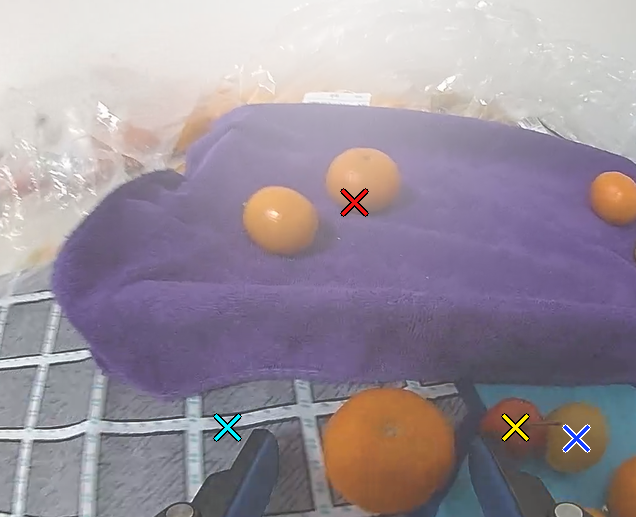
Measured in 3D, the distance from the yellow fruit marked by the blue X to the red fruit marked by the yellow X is 23 mm.
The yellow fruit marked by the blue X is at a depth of 94 mm.
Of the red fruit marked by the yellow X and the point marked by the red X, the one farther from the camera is the point marked by the red X.
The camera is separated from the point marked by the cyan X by 125 mm.
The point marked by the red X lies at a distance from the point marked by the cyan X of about 130 mm.
